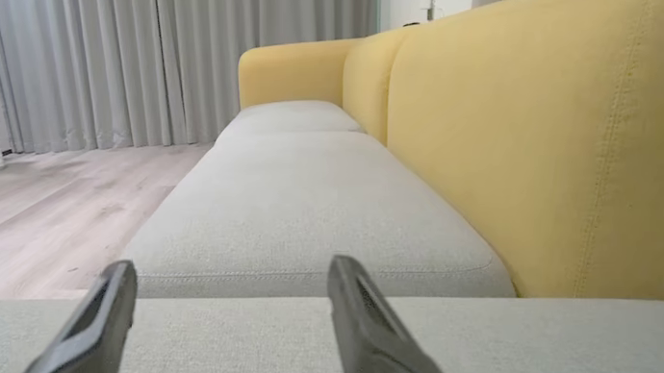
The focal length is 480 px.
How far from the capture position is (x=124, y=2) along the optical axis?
11.321 ft

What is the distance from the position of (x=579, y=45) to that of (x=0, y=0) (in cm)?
410.6

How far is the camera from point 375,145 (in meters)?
1.370

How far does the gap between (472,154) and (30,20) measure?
12.395 ft

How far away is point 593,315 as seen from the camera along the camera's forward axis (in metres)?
0.452

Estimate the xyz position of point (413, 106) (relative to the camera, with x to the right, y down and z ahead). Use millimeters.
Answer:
(199, -203, 1328)

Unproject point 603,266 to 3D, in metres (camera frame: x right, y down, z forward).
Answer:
(0.296, 0.092, 0.594)

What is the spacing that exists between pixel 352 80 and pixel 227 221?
5.836ft

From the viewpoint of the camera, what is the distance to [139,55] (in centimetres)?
354.8

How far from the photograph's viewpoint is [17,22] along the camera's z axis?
11.100 feet

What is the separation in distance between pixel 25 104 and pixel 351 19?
263.5cm

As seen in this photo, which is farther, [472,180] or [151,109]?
[151,109]

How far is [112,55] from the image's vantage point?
11.563ft

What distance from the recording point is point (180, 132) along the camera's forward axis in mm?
3714

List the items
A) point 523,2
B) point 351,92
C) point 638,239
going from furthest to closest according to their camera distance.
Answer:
1. point 351,92
2. point 523,2
3. point 638,239

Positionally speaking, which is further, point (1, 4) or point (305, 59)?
point (1, 4)

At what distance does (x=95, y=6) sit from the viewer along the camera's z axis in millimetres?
3432

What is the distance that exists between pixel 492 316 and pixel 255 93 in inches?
103.72

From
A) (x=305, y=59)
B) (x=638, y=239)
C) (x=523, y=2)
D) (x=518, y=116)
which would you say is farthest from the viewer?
(x=305, y=59)

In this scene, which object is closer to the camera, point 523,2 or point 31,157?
point 523,2

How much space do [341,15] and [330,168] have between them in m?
2.876

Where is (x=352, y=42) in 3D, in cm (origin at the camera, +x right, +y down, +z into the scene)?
(9.9, -80.4, 286.7)

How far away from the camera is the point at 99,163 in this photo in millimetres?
3063
